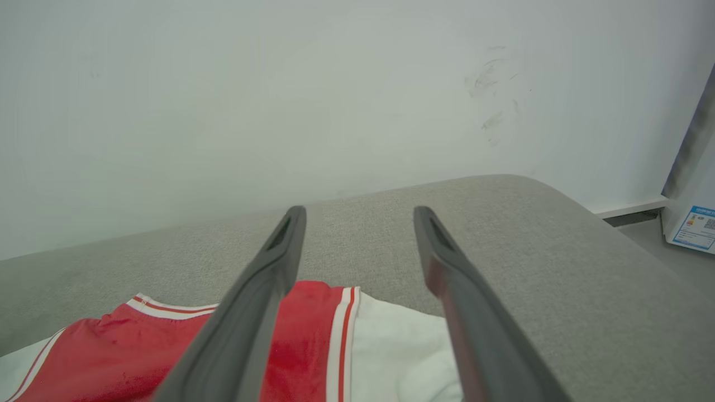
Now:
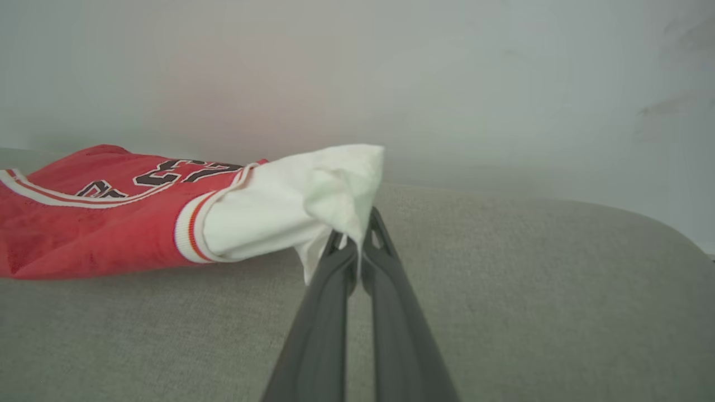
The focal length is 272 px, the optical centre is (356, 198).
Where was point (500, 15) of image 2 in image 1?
[386, 91]
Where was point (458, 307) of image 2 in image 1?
[396, 218]
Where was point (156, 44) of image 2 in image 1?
[192, 150]
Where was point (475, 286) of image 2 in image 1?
[404, 209]
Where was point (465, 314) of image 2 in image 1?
[400, 219]
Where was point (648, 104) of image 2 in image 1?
[493, 114]
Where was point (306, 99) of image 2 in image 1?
[291, 163]
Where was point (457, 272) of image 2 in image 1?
[394, 207]
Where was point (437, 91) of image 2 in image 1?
[369, 139]
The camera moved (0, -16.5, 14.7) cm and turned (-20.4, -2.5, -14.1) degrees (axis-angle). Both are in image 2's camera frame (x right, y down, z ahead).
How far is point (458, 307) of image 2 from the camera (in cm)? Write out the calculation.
Same point in image 1: (396, 218)
Lens distortion: small
Corrected for the turn = (396, 218) rotated by (20.4, 2.5, 14.1) degrees = (416, 131)
Shift in y = 131 - 307 = -176 px
Pixels from centre = 131 - 198 = -67 px
Depth = (focal length * move down - pixels from centre * move ahead) / shift = (272 * (-16.5) - (-67) * 14.7) / (-176) = (-4488 - (-984.9)) / (-176) = -3503.1 / (-176) = 19.9 cm
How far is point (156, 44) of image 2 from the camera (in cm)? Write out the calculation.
Same point in image 1: (192, 150)
Lens distortion: too large to triangulate
Depth by eye: about 34.0 cm
